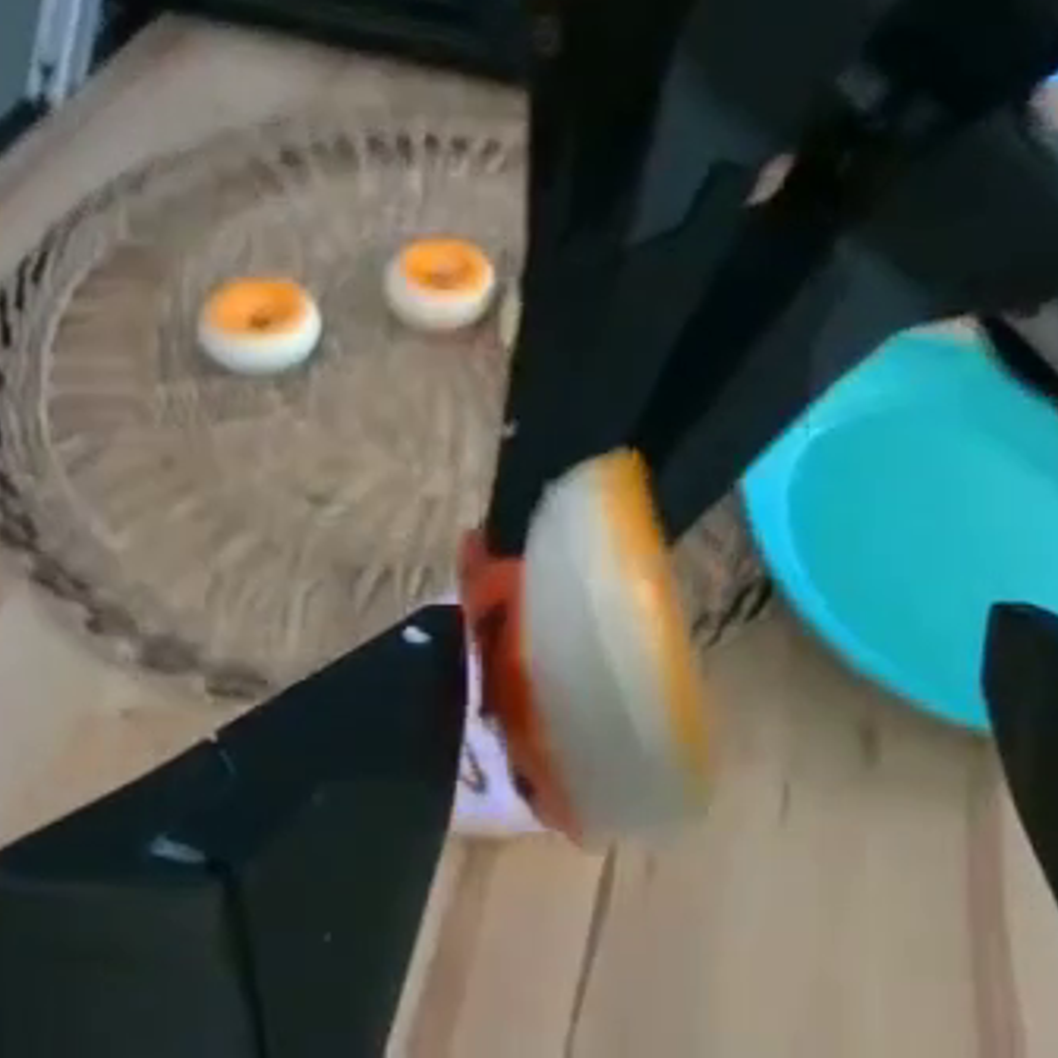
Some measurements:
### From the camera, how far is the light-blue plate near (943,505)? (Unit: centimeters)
Maybe 44 centimeters.

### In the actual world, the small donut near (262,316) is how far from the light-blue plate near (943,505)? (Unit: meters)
The distance is about 0.30 meters.

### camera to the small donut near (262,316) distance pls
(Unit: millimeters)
430 millimeters from the camera.

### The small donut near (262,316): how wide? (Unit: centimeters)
It's about 5 centimeters across.

